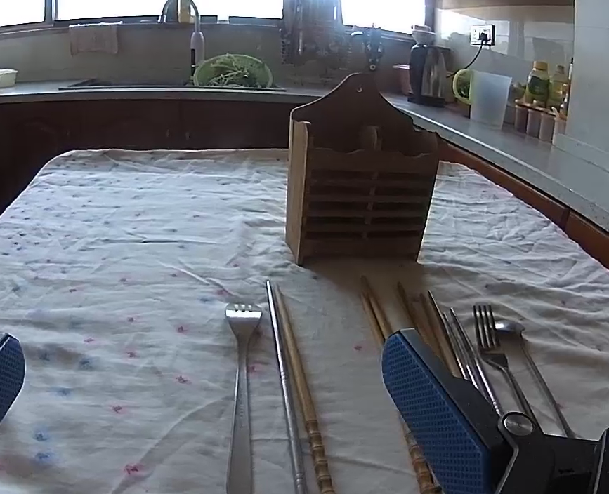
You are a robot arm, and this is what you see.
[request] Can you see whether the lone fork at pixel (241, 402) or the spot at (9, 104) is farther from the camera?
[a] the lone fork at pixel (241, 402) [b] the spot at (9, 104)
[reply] [b]
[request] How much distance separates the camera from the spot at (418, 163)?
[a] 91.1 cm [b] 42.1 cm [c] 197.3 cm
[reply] [b]
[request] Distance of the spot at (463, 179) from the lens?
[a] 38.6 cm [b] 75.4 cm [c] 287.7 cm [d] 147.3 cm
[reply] [b]
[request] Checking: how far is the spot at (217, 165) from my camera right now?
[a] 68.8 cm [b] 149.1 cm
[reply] [a]
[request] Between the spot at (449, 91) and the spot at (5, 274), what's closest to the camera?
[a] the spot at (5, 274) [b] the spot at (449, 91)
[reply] [a]
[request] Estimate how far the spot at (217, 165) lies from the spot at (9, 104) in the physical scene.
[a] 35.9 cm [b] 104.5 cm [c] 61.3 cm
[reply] [b]
